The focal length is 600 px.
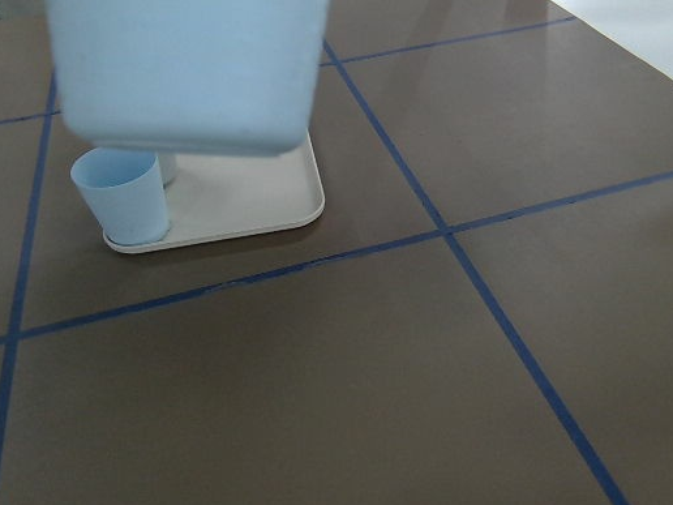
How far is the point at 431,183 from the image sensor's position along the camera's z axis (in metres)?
0.648

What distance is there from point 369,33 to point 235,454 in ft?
2.373

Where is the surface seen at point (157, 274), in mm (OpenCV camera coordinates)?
(-168, 21, 576)

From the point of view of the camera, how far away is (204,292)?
0.554 m

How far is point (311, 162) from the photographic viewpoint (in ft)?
2.243

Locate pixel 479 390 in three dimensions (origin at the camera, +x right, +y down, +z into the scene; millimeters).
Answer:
(108, 104, 453)

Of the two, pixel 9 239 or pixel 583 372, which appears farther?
pixel 9 239

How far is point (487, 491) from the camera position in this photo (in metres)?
0.396

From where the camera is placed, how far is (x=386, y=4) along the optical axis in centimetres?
103.2

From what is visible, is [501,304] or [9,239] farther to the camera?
[9,239]

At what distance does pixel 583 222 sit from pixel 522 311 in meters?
0.139

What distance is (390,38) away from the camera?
0.931 metres

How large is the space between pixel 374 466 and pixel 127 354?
22.8 cm

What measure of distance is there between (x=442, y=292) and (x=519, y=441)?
0.150 m

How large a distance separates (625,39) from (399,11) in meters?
0.443

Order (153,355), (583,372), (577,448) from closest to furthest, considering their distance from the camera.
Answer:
1. (577,448)
2. (583,372)
3. (153,355)

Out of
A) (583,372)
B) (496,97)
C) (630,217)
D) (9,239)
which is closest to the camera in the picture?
(583,372)

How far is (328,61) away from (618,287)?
549 mm

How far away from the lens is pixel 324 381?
0.472 metres

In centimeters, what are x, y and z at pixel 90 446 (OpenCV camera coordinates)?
(-17.7, 14.0, 44.8)

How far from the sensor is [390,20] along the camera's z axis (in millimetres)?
983

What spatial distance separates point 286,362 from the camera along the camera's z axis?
1.603 feet

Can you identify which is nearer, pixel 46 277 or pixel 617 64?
pixel 46 277
